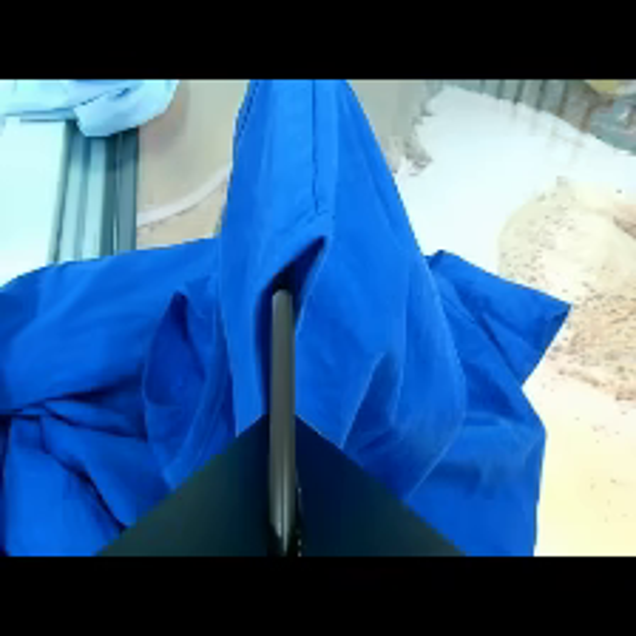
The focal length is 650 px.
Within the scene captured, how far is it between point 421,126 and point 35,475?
0.491 metres

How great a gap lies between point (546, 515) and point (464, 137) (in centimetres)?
39.3

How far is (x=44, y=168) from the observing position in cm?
65.6

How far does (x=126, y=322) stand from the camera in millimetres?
451

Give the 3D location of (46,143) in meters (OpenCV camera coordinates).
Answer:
(-0.239, -0.218, 0.683)

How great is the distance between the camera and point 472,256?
0.534 metres

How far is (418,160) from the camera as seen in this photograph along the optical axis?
0.620 metres

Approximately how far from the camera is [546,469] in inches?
16.22

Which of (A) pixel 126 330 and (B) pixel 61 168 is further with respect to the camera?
(B) pixel 61 168

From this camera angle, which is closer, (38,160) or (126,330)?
(126,330)

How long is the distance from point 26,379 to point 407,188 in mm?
370

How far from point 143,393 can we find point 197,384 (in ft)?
0.120

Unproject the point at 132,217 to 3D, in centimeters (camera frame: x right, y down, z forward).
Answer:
(-13.6, -12.7, 61.5)

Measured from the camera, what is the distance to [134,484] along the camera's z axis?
0.401 metres

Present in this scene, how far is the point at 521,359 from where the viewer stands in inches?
17.76

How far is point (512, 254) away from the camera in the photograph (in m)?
0.532

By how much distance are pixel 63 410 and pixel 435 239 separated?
1.075ft

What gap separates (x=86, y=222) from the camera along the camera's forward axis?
0.613 m

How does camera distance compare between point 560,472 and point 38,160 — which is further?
point 38,160

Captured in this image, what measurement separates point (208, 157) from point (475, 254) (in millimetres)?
288

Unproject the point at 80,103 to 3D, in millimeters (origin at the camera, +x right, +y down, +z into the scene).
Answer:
(-206, -262, 692)
